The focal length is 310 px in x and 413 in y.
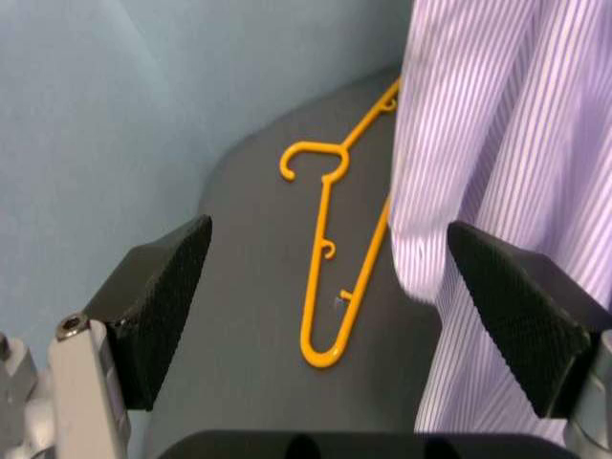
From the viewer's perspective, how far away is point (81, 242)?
1.306 ft

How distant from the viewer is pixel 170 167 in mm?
550

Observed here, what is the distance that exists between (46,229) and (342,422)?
1.227 ft

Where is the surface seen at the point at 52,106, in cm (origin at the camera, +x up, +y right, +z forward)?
(11.9, -31.6, 38.7)

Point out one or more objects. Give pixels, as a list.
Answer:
- shirt (497,143)

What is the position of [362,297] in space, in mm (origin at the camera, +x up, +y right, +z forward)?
(-55, 67, 344)

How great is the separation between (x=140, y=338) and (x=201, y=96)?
0.57 m

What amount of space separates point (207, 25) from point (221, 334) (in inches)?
14.81

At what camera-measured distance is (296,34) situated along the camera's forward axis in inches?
20.20

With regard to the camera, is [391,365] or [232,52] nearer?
[391,365]

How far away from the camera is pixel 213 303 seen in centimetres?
43.7

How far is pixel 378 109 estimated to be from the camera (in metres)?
0.47

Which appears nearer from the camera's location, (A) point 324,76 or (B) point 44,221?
(B) point 44,221

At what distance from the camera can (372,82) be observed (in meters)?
0.52

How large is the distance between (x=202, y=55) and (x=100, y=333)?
544mm

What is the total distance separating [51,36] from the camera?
39.8 cm

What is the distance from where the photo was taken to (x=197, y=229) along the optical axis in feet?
0.38

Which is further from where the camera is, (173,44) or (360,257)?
(173,44)
